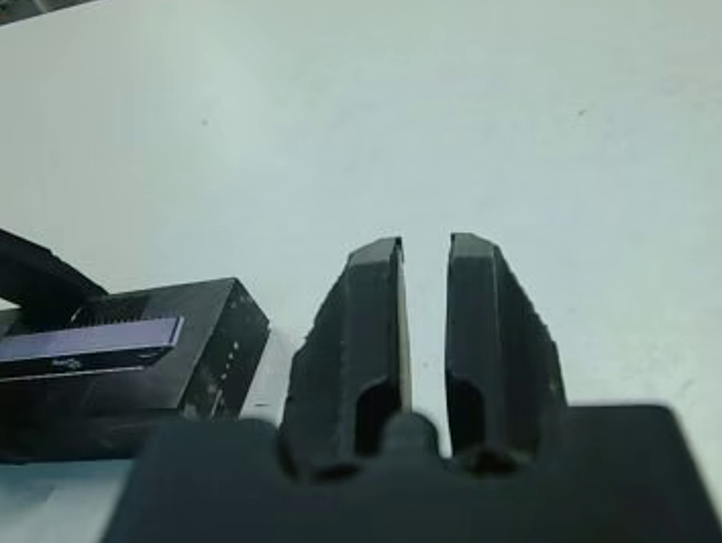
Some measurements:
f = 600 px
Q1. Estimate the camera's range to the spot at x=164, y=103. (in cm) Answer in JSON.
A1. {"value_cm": 44.9}

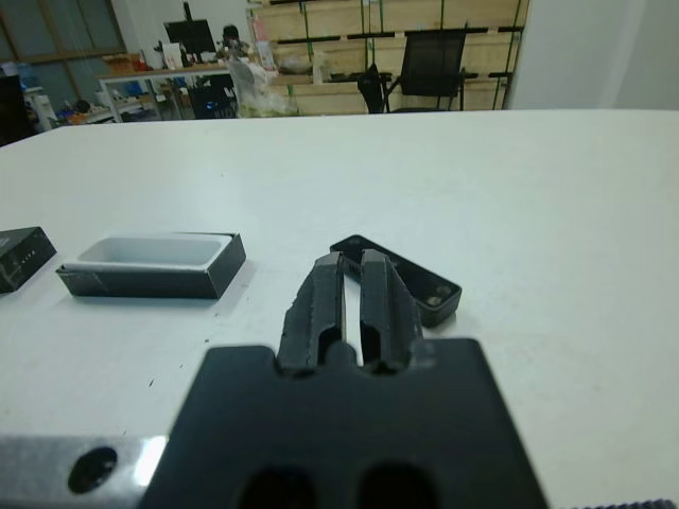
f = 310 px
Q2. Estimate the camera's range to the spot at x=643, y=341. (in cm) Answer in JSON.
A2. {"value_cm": 15.6}

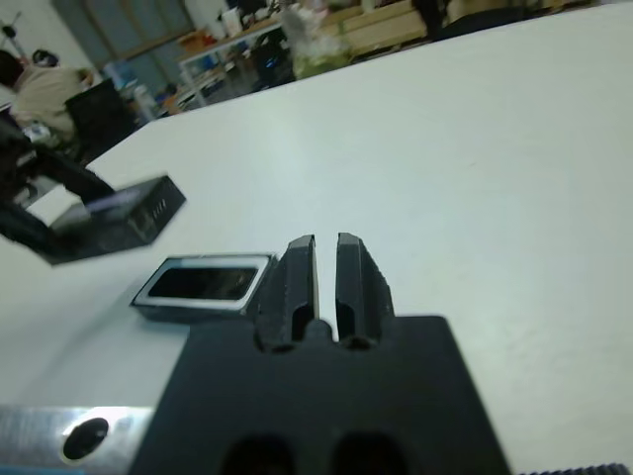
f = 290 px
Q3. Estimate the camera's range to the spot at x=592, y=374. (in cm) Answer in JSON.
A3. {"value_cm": 11.8}

